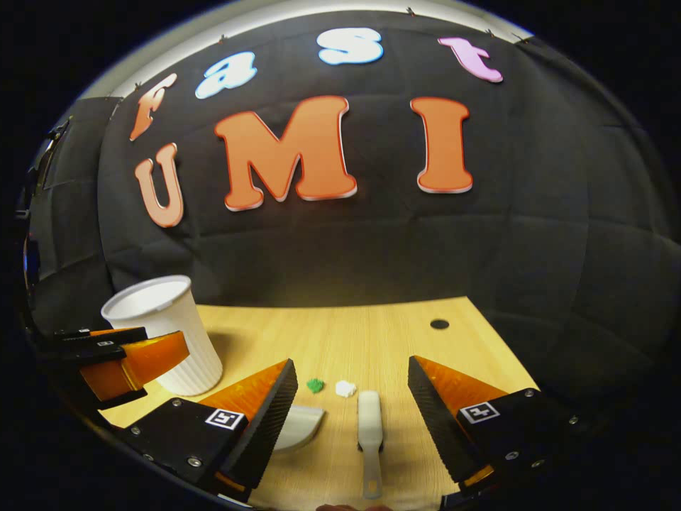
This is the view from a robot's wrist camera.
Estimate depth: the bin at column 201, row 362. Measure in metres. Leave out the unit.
0.33
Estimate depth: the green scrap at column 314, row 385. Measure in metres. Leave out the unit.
0.35
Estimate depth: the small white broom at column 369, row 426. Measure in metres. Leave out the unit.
0.23
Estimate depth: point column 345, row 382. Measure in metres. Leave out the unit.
0.35
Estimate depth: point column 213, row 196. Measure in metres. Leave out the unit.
0.57
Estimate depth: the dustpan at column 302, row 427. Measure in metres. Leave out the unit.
0.25
